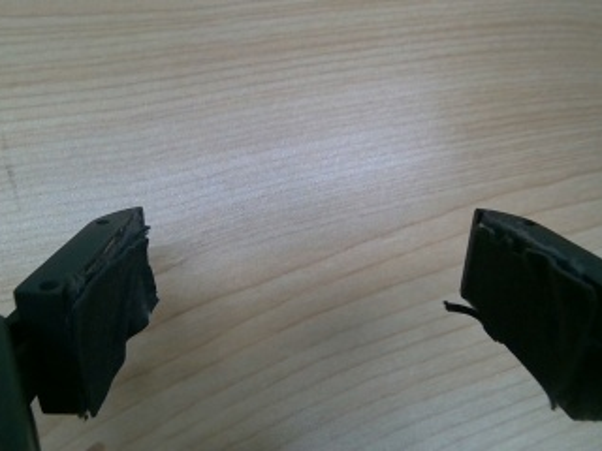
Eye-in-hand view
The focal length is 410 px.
Operator: What's the distance from my viewpoint to the spot at [537, 76]? Measure in centimeters.
Robot: Close to 15.5 centimetres.
Operator: What's the distance from my viewpoint to the spot at [320, 220]? Measure in centimeters.
Robot: Close to 12.9 centimetres.
Operator: What's the distance from my viewpoint to the spot at [31, 155]? Measure in centimeters.
Robot: Close to 11.2 centimetres.
Operator: What's the distance from my viewpoint to the spot at [134, 166]? Measure in centimeters.
Robot: Close to 11.8 centimetres.
Operator: What's the distance from my viewpoint to the spot at [339, 218]? Measure in centimeters.
Robot: Close to 13.0 centimetres.
